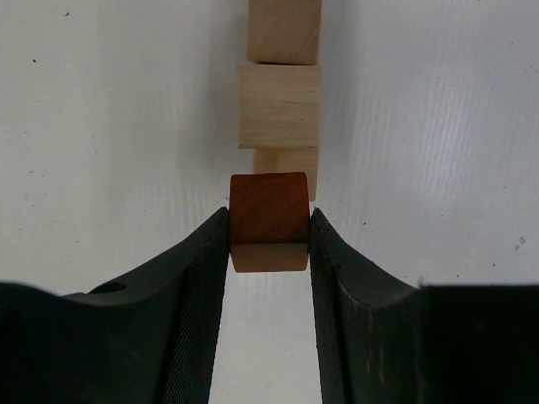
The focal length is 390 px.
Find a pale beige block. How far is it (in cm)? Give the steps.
Position in the image: (279, 95)
Edge pixels: (278, 66), (278, 147)
Span in the image = 147 - 66 = 81 px
True span ≈ 2.9 cm
Distance from the camera = focal length · true span / span in the image = 390 · 2.9 / 81 = 14.0 cm
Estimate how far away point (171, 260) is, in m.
0.10
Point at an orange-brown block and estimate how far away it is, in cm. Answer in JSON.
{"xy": [270, 220], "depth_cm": 13.8}
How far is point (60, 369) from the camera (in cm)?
4.4
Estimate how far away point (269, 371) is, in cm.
25.1
